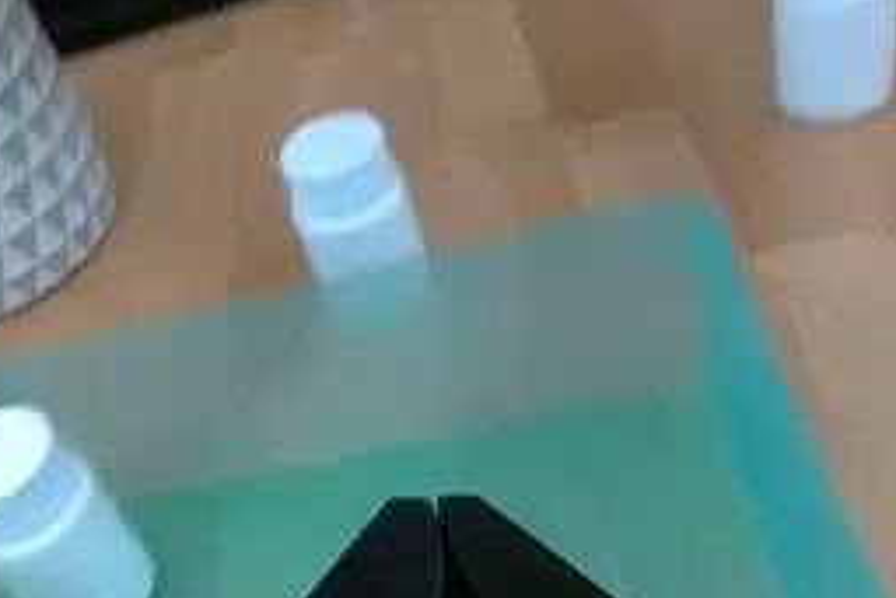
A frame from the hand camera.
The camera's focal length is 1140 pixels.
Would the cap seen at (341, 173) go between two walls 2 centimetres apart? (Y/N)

N.

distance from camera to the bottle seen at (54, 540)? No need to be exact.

Looking through the camera, the bottle seen at (54, 540) is about 31 centimetres away.

